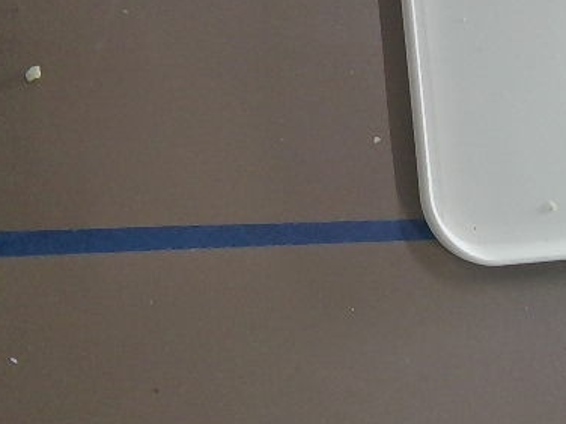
how far apart the spot at (277, 36) and the spot at (343, 128)
Measure in centimeters. A rough figure will do. Return JSON. Answer: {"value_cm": 5}
Estimate the true distance between the spot at (119, 299) and the spot at (143, 158). Measure in centimeters. A rough figure will do. Return JSON. Answer: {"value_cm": 6}
The spot at (432, 339) — depth in centimeters? A rough figure will do. Return JSON. Answer: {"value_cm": 31}
For this image, determine the depth of the spot at (277, 36). Measure in centimeters. A rough figure will do. Return JSON. Answer: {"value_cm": 31}
Tell me how far into the scene the spot at (143, 158) sits, measured from the camera. Measure in centimeters. A rough figure will do. Return JSON. Answer: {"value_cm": 29}
I'd like to know the distance between the spot at (432, 339) and the spot at (234, 131). Measure in centimeters. A rough figure will do. Return JSON. Answer: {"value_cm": 13}
What's the camera's distance to the spot at (113, 217) in centimeters? A rough figure will do. Return JSON. Answer: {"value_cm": 29}
